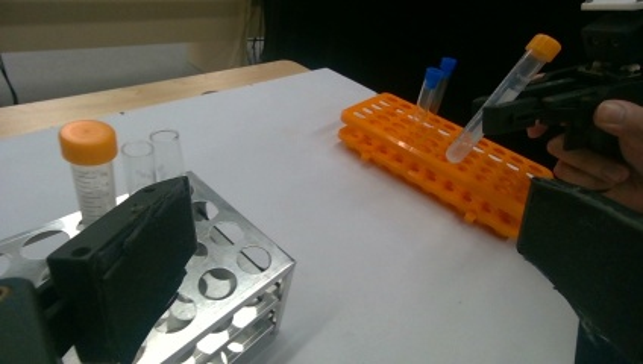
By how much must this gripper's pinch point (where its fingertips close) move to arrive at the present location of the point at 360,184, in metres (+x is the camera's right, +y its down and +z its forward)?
(0.035, -0.003, 0.263)

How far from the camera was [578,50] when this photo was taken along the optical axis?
2.589 feet

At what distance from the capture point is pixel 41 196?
26.8 centimetres

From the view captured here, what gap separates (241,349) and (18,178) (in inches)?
9.84

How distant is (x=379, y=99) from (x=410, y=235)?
215mm

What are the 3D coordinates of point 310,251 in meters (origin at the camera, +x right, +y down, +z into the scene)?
(-0.008, 0.060, 0.283)

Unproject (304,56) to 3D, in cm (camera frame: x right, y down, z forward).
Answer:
(-7.1, -56.4, 148.7)

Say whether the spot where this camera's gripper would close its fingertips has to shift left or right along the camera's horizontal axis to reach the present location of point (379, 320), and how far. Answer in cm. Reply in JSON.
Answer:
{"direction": "right", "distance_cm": 3.4}

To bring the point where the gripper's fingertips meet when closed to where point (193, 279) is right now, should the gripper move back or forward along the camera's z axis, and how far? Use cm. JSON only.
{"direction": "forward", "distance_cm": 4.6}

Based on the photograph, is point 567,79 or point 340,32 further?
point 340,32

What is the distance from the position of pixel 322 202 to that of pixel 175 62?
2.135 metres

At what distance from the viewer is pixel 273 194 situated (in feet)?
1.085

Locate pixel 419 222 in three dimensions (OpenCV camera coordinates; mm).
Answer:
(104, 43, 344)

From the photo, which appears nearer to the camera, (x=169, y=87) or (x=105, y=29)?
(x=169, y=87)

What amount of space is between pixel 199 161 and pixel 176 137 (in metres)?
0.172

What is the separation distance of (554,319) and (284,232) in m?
0.242

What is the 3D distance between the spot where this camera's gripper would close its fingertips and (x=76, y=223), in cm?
14.7

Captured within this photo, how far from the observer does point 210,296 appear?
159 mm

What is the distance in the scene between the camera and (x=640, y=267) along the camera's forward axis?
60 millimetres

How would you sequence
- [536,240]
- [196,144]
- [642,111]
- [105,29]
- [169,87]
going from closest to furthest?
[536,240] < [642,111] < [196,144] < [169,87] < [105,29]

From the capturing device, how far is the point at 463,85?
1.031 m

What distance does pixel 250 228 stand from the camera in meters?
0.192

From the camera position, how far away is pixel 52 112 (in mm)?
392

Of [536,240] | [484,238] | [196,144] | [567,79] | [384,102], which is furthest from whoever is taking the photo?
[384,102]

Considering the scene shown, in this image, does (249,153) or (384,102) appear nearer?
(249,153)

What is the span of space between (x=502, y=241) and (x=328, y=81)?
399 millimetres

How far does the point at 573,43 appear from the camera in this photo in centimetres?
79.1
